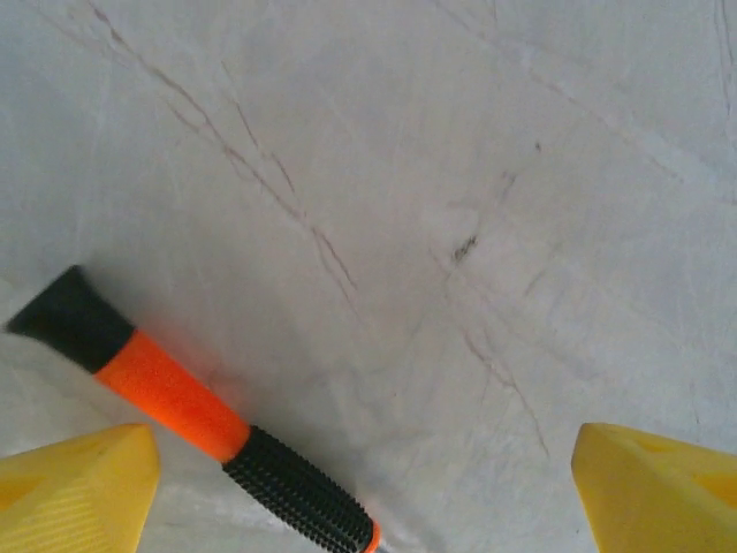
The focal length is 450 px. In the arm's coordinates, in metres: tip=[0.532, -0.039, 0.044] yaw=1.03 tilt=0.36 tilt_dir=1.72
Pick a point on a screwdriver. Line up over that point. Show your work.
Screwdriver: pixel (67, 317)
Where the gripper would land: (344, 406)
Gap right in the image: about -0.054 m
Gap up in the image: about 0.031 m
Image right, in the arm's axes = (cos(yaw), sin(yaw)) = (cos(1.03), sin(1.03)) = (0.515, 0.857)
Image up, in the arm's axes = (-sin(yaw), cos(yaw)) = (-0.857, 0.515)
Move = gap right * image right + gap up * image up = -0.054 * (0.515, 0.857) + 0.031 * (-0.857, 0.515) = (-0.054, -0.030) m
Target = tip + move = (0.532, -0.039) + (-0.054, -0.030) = (0.478, -0.069) m
Distance to move = sqrt((-0.054)^2 + (-0.030)^2) = 0.062 m
Lined up before the move (within 0.02 m)? 0.062 >= 0.02, so no
